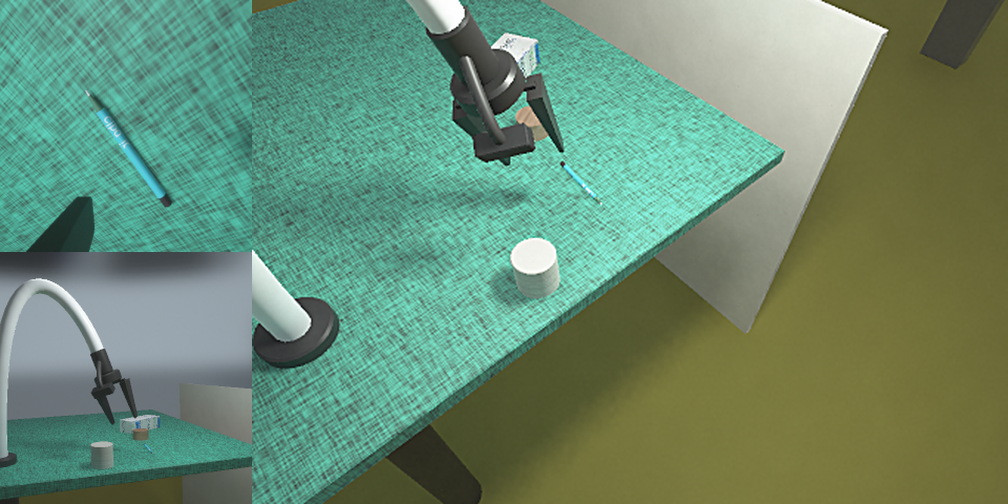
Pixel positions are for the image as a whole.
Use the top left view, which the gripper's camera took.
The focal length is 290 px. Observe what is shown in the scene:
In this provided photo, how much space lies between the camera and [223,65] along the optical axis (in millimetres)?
175

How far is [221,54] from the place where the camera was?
0.173 m

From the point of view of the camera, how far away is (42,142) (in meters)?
0.265

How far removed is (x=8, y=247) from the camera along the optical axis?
37.4 centimetres

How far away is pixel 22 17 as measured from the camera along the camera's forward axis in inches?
8.45

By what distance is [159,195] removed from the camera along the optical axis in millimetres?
233

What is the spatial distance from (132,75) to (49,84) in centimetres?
6.9

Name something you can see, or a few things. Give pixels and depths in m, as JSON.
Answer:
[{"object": "pen", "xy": [130, 151], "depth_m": 0.224}]

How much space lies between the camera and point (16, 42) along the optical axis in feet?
0.741

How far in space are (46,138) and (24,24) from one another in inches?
3.65

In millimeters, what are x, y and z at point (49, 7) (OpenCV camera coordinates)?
(-49, -78, 203)

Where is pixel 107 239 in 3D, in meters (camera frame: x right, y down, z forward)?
(-0.020, 0.118, 0.297)

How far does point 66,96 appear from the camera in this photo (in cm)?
23.1

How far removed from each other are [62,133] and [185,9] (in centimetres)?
14.1
